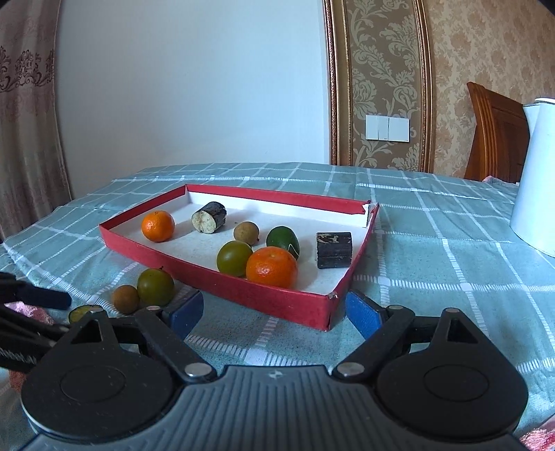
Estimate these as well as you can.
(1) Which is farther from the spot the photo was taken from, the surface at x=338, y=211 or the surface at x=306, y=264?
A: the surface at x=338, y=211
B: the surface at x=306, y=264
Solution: A
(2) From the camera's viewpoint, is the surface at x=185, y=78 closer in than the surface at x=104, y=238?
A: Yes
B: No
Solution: B
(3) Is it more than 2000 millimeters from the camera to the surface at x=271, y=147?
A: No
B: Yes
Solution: A
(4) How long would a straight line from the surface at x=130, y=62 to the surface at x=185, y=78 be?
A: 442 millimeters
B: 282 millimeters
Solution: B
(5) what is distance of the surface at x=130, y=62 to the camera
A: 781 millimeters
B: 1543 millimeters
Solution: A
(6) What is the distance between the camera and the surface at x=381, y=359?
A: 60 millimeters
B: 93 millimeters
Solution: A
